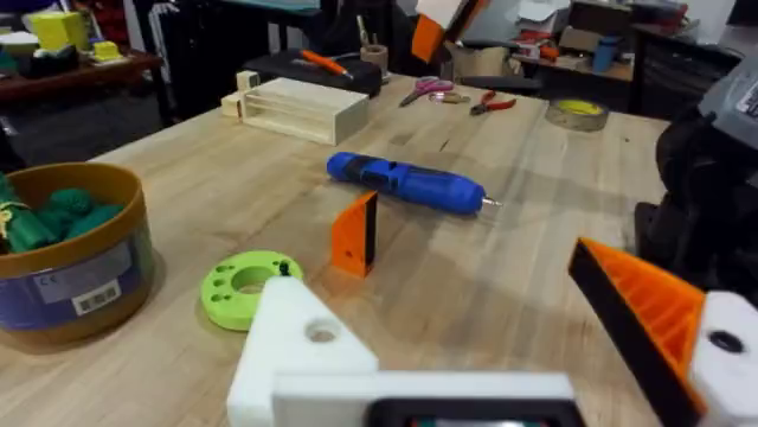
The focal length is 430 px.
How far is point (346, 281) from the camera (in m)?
0.416
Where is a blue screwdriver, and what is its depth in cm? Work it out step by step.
Location: (406, 184)
Endpoints: (405, 200), (415, 165)
Apparent size = √((415 − 405)² + (200 − 165)²) = 36 px
Physical size ≈ 4.5 cm
Distance = focal length × physical size / apparent size = 430 × 4.5 / 36 = 53.8 cm
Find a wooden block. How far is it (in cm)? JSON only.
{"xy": [296, 107], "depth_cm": 69.1}
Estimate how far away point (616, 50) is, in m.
1.860
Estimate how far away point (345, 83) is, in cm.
76.1
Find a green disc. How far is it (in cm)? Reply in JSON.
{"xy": [246, 286], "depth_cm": 40.0}
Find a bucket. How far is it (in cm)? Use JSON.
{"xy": [72, 256], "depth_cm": 29.8}
